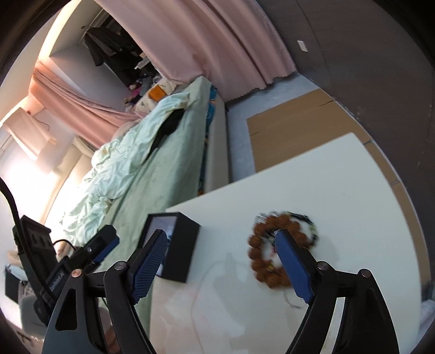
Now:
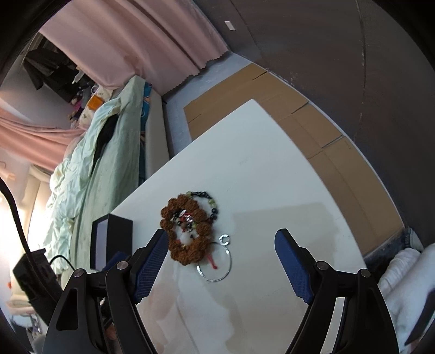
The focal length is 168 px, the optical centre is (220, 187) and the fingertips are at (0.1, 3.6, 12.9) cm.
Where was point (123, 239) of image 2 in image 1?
[187, 242]
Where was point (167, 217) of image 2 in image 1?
[259, 234]
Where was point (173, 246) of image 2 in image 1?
[260, 266]
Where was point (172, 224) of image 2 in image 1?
[261, 241]
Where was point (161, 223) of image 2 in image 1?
[250, 239]
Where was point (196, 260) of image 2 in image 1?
[289, 285]
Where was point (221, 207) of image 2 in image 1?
[322, 234]
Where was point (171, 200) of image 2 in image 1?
[269, 217]
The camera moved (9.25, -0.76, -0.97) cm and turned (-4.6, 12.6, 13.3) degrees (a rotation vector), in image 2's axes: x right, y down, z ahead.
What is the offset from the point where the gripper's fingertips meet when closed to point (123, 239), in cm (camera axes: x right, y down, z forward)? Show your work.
In image 1: (187, 242)
Lens distortion: too large to triangulate
Estimated depth: about 27.4 cm
Right of the camera: about -18.5 cm
Down from the camera: about 10.0 cm
Offset = (right, down, depth) - fingertips = (-18.5, 10.0, 27.4) - (0.1, 3.6, 12.9) = (-18.6, 6.4, 14.5) cm
Between the fingers? no
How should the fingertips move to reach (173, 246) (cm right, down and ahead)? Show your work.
In image 1: (260, 266)
Lens distortion: too large to triangulate
Estimated depth: about 21.6 cm
Right of the camera: about -6.4 cm
Down from the camera: about 8.2 cm
Offset = (right, down, depth) - fingertips = (-6.4, 8.2, 21.6) - (0.1, 3.6, 12.9) = (-6.5, 4.6, 8.7) cm
Between the fingers? no
